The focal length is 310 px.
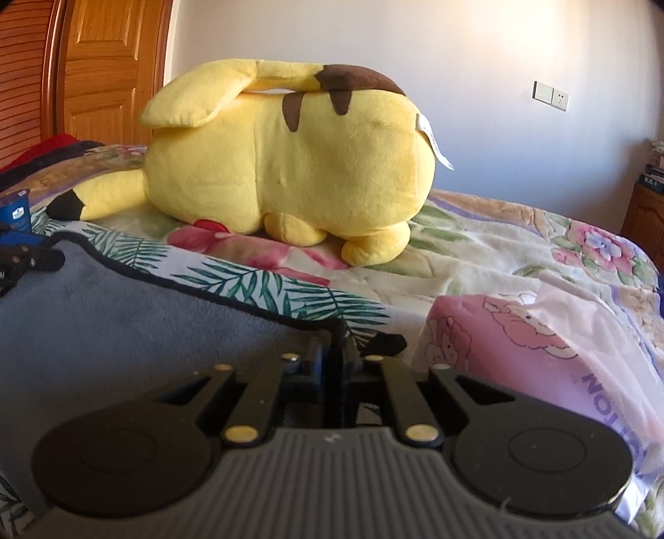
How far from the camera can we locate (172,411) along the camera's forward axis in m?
0.059

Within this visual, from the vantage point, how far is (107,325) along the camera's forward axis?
0.160 m

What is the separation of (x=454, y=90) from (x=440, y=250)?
104.7cm

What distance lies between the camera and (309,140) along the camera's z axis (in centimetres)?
30.6

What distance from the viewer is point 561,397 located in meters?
0.092

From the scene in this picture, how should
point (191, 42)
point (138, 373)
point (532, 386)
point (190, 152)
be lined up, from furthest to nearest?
1. point (191, 42)
2. point (190, 152)
3. point (138, 373)
4. point (532, 386)

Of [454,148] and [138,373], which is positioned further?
[454,148]

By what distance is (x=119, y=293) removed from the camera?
190 mm

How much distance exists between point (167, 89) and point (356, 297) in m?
0.333

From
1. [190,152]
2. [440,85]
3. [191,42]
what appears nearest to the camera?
[190,152]

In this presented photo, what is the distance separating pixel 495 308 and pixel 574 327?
0.046 m

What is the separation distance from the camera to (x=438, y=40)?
947 mm

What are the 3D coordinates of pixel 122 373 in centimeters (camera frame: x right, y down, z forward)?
(-11.6, 5.5, 13.3)

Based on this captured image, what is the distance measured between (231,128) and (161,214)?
146 millimetres

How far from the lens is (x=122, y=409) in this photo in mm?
56

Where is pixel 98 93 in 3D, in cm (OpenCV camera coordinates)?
(-108.6, -82.7, 91.1)

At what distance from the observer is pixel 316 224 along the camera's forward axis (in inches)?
13.32

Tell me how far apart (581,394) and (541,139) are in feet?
4.441

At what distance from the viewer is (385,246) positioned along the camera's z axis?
0.335m

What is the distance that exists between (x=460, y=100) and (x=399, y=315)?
1.209m

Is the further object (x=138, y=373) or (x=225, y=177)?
(x=225, y=177)

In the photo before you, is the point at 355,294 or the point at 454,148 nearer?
the point at 355,294

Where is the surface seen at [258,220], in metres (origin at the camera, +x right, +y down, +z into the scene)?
(-0.089, -0.061, 0.349)
